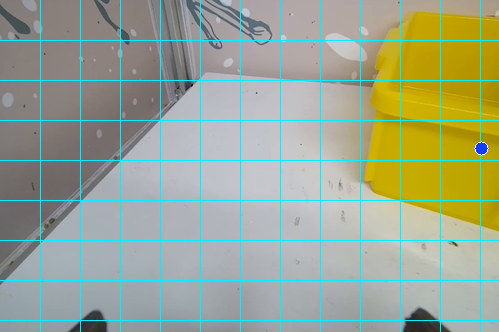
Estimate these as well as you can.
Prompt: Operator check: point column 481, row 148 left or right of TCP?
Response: Right.

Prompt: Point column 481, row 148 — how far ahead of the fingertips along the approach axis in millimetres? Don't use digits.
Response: One hundred twenty-six millimetres.

